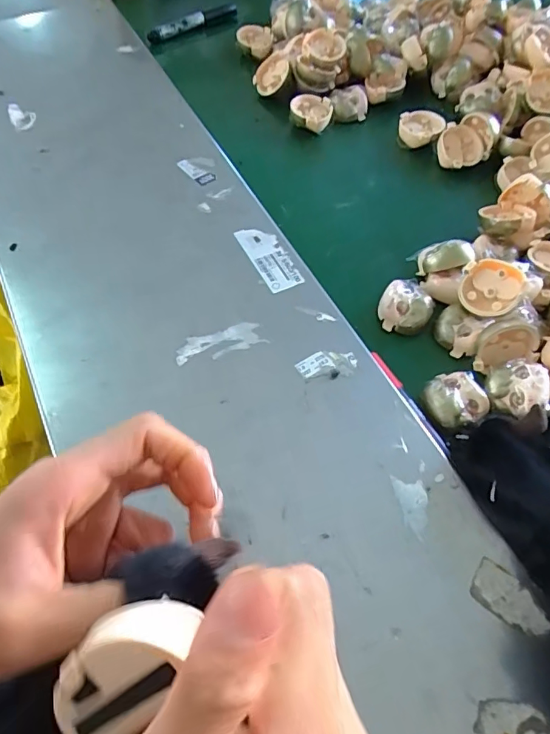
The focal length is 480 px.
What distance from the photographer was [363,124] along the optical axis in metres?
0.57

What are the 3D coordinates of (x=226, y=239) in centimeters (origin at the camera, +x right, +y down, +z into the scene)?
(-4.4, -11.6, 43.6)

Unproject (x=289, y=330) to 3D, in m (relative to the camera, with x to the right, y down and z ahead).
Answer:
(0.012, -0.029, 0.384)

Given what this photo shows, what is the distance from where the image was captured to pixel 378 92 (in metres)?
0.57

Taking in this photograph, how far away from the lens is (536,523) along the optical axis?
0.956 ft

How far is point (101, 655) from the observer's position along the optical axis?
0.15 m

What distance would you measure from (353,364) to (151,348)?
0.16 metres

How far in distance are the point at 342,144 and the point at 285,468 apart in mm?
405

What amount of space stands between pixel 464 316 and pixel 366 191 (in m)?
0.19

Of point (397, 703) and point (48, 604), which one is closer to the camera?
point (48, 604)

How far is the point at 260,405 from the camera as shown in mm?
350

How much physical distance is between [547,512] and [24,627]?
0.920 ft

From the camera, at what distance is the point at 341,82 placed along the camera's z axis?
0.59 m

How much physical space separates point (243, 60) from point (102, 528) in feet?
2.13

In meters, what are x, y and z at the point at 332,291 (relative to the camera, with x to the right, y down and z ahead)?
(0.054, -0.070, 0.445)

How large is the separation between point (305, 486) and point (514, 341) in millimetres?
208

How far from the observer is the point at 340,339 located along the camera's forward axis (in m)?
0.38

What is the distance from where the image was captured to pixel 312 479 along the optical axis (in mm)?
325

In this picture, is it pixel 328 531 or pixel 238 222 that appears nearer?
pixel 328 531

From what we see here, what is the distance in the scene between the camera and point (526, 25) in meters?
0.54

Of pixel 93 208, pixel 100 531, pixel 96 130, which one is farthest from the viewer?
pixel 96 130

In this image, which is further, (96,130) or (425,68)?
(425,68)

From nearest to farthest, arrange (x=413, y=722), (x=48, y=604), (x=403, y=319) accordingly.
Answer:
(x=48, y=604), (x=413, y=722), (x=403, y=319)
